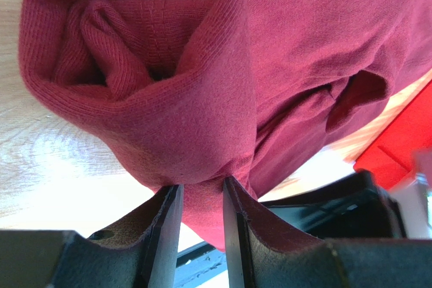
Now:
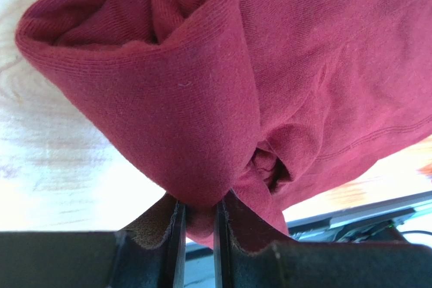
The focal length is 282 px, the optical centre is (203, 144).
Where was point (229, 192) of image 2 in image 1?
on the gripper
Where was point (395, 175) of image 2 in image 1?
[323, 168]
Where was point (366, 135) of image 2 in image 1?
[295, 146]
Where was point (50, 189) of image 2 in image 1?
out of view
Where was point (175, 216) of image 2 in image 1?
on the gripper
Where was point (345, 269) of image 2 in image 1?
on the gripper
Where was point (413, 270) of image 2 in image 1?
on the gripper
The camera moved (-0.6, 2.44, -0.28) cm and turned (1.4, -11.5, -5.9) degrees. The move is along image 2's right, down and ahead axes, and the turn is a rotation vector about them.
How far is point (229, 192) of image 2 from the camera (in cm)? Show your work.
In image 1: it moves with the camera, so can't triangulate
Estimated depth ≈ 11.3 cm
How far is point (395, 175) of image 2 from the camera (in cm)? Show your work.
In image 1: (323, 168)
Lens distortion: small
Without the rotation = (323, 168) rotated by (-1.4, 11.5, 5.9) degrees = (394, 195)
Disparity in y = 195 - 175 = 20 px
Pixels from centre = 195 - 144 = 51 px
Depth = (focal length * move down - pixels from centre * move ahead) / disparity = (282 * 2.44 - 51 * (-0.28)) / 20 = (688.08 - (-14.28)) / 20 = 702.36 / 20 = 35.1 cm
